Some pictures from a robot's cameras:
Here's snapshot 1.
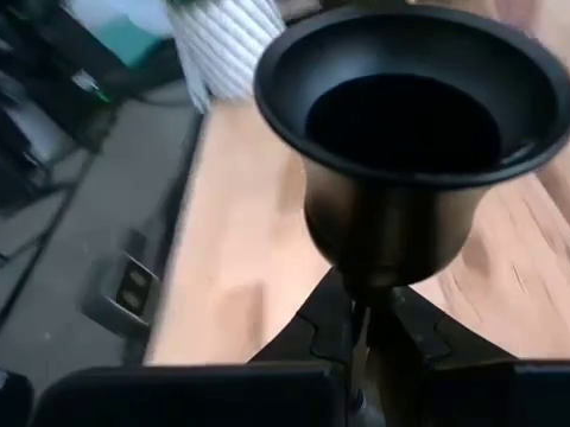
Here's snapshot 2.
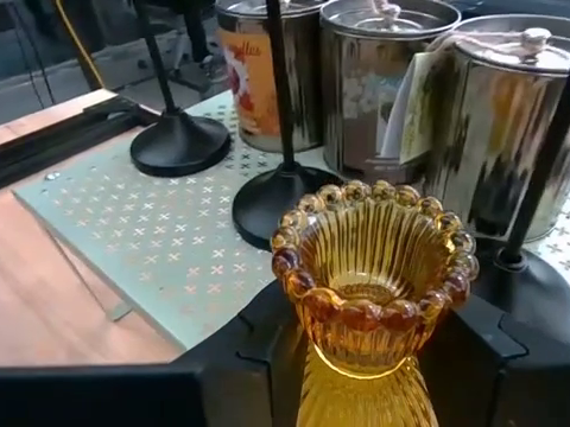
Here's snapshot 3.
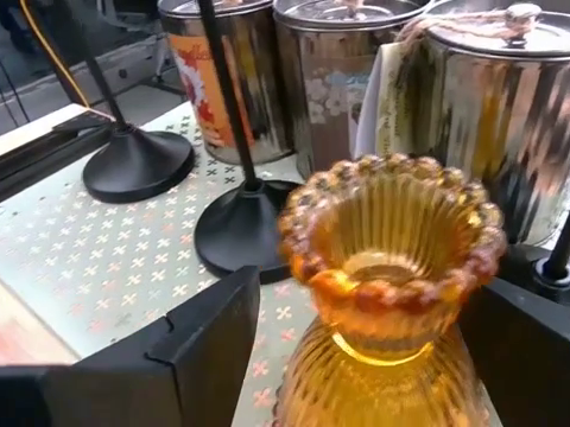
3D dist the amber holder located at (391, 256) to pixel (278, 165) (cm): 17
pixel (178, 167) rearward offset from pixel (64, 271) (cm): 4
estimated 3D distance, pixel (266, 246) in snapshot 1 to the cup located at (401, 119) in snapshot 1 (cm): 28
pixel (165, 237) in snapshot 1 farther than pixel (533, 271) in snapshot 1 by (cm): 18
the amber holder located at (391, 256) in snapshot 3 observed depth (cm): 8
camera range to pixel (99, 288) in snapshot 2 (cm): 38
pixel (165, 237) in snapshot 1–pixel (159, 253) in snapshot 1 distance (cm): 4
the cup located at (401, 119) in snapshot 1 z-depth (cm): 8
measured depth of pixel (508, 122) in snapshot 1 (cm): 7
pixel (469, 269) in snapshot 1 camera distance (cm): 25
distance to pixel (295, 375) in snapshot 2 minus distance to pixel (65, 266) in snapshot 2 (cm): -33
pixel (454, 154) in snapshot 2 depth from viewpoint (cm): 18
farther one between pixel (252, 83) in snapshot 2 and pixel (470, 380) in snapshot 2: pixel (252, 83) in snapshot 2
